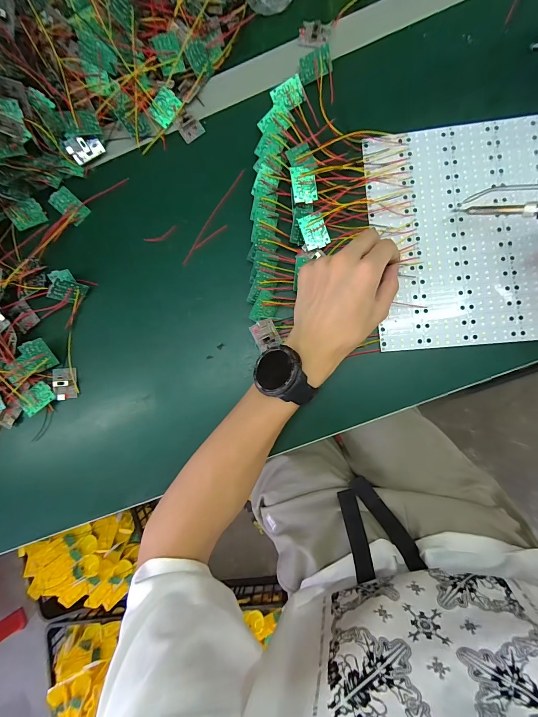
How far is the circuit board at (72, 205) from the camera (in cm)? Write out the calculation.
Edges: (53, 192), (84, 220)
Physical span ≈ 4.9 cm
Span in the image = √((84 − 53)² + (220 − 192)²) = 42 px
Focal length ≈ 310 px
Distance from the camera = focal length × physical span / span in the image = 310 × 4.9 / 42 = 36.2 cm
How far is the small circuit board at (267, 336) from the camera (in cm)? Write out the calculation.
Edges: (258, 321), (272, 349)
Physical span ≈ 3.3 cm
Span in the image = √((272 − 258)² + (349 − 321)²) = 31 px
Distance from the camera = focal length × physical span / span in the image = 310 × 3.3 / 31 = 33.0 cm
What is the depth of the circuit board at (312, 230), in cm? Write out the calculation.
Edges: (309, 214), (319, 249)
Physical span ≈ 3.9 cm
Span in the image = √((319 − 309)² + (249 − 214)²) = 36 px
Distance from the camera = focal length × physical span / span in the image = 310 × 3.9 / 36 = 33.6 cm
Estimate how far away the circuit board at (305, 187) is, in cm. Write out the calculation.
Edges: (301, 166), (306, 204)
Physical span ≈ 4.0 cm
Span in the image = √((306 − 301)² + (204 − 166)²) = 38 px
Distance from the camera = focal length × physical span / span in the image = 310 × 4.0 / 38 = 32.6 cm
